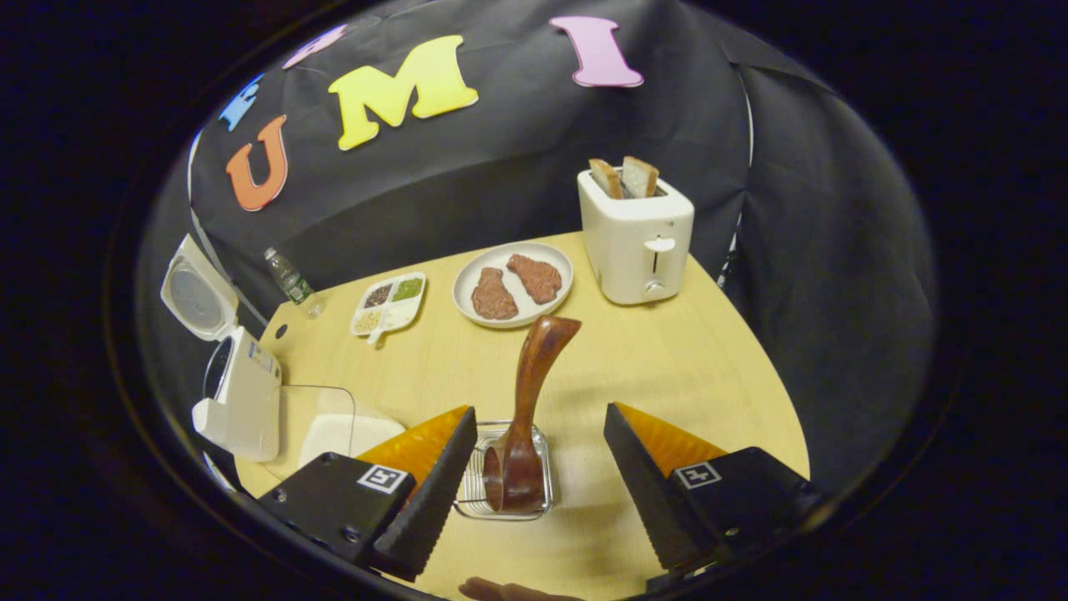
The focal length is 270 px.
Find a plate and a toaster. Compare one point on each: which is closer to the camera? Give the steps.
Plate: pixel (539, 251), depth ≈ 49.1 cm
Toaster: pixel (636, 228), depth ≈ 27.5 cm
Depths: 27.5 < 49.1
Answer: toaster
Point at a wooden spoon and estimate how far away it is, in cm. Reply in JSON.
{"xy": [513, 482], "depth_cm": 14.2}
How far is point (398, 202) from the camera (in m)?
0.53
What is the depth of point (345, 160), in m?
0.42
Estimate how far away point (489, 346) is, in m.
0.37
